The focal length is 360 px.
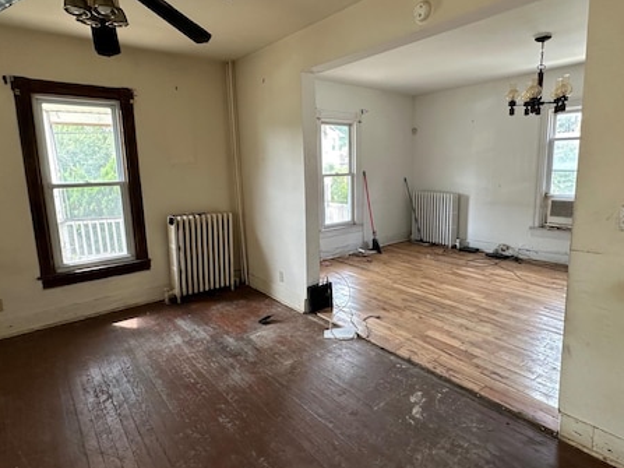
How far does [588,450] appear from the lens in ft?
5.69

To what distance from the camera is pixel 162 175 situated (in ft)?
12.4

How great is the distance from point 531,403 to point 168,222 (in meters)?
3.47

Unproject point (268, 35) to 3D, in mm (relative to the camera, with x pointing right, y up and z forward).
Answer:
(-378, 1766, 3103)

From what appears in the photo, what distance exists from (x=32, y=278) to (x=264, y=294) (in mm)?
2118

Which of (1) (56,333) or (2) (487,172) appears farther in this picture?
(2) (487,172)

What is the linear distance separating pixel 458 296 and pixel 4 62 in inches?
181

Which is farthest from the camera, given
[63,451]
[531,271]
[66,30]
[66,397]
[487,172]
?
[487,172]

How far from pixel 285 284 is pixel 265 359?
3.66 ft

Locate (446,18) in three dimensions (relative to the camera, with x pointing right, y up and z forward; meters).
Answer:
(0.77, 1.24, 1.97)

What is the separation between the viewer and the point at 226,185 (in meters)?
4.22

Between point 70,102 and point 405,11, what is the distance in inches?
118

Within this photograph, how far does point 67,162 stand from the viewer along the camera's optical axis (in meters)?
3.30

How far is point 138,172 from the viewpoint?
3.61 metres

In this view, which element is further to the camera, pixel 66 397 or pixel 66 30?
pixel 66 30

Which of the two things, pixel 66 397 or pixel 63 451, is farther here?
pixel 66 397

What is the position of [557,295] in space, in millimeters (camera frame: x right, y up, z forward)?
(2592, -640, 3684)

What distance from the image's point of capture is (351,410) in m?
2.13

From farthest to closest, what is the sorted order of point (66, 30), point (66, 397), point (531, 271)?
point (531, 271) > point (66, 30) > point (66, 397)

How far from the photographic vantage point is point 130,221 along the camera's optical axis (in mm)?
3675

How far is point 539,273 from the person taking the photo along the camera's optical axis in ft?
14.6

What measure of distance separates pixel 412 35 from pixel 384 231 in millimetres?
4204

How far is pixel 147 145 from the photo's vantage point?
3.63 meters
